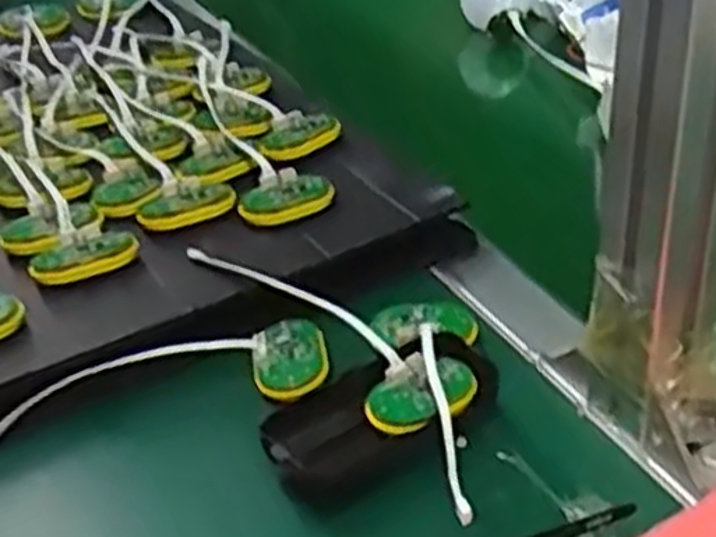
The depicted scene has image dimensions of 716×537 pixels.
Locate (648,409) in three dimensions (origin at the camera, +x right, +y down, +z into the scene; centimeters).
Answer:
(12.8, 6.2, 45.3)

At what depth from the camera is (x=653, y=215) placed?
0.414 meters

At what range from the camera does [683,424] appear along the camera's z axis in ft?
1.483

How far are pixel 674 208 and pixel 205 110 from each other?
383mm

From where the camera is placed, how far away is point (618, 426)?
48.4 cm

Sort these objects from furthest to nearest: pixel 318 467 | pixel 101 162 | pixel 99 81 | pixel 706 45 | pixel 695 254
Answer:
pixel 99 81 > pixel 101 162 > pixel 318 467 > pixel 695 254 > pixel 706 45

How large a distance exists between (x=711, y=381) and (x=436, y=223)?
0.195m

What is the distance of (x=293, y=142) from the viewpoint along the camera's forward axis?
0.655m

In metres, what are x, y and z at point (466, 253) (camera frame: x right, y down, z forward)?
(0.065, -0.009, 0.615)

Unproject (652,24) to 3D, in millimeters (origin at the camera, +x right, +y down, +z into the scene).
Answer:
(106, -88, 371)

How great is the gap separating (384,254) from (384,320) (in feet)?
0.165

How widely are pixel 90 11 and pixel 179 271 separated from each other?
0.387 m

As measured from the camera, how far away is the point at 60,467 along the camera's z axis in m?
0.510

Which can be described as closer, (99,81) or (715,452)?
(715,452)

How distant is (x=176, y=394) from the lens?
0.519m

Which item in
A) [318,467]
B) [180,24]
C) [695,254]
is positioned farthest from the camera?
[180,24]

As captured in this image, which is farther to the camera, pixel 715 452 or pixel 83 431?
pixel 83 431

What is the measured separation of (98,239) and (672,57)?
320 millimetres

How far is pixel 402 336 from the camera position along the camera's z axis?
0.527 meters

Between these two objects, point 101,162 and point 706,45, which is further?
point 101,162

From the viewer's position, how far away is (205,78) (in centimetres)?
70.9

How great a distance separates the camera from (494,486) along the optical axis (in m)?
0.460

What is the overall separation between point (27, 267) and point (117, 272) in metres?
0.046
